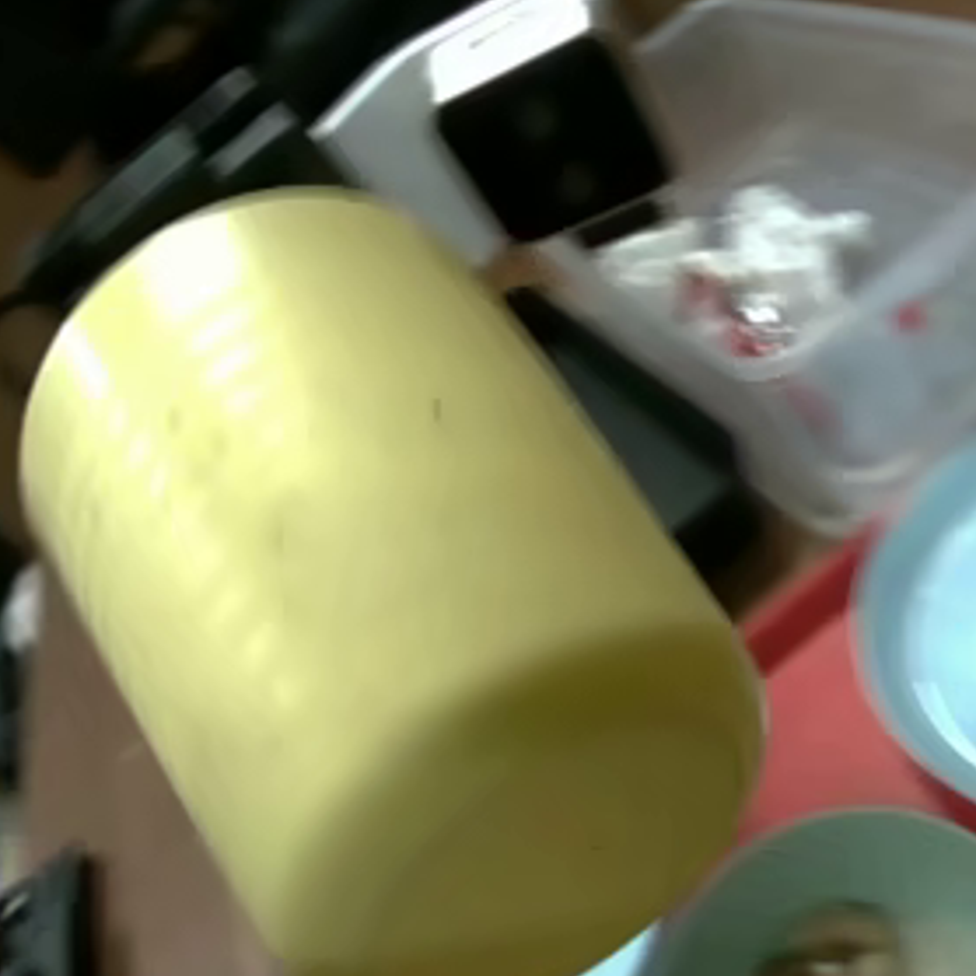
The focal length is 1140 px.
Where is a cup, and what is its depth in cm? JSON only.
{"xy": [386, 592], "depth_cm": 10.3}
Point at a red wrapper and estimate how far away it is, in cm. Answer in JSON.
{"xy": [760, 316], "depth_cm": 52.6}
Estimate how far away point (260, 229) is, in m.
0.14
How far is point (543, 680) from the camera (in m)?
0.10
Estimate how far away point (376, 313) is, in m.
0.13
